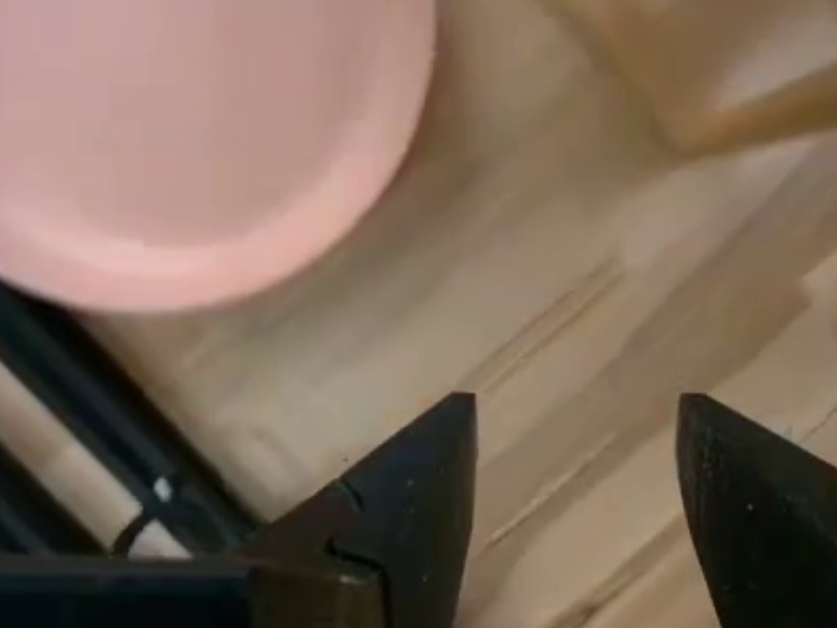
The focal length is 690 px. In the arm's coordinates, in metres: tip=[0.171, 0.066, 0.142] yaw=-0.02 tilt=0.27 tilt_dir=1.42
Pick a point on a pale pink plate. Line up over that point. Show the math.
Pale pink plate: at (137, 77)
Going straight down, the gripper lands at: (536, 321)
Gap right in the image ≈ -0.145 m
Gap up in the image ≈ 0.089 m
Image right, in the arm's axes = (cos(yaw), sin(yaw)) = (cos(-0.02), sin(-0.02)) = (1.000, -0.020)
Image up, in the arm's axes = (-sin(yaw), cos(yaw)) = (0.020, 1.000)
Move = gap right * image right + gap up * image up = -0.145 * (1.000, -0.020) + 0.089 * (0.020, 1.000) = (-0.143, 0.092) m
Target = tip + move = (0.171, 0.066) + (-0.143, 0.092) = (0.028, 0.158) m
Distance to move = sqrt((-0.143)^2 + 0.092^2) = 0.170 m
Lined up already (within 0.02 m)? 0.170 >= 0.02, so no
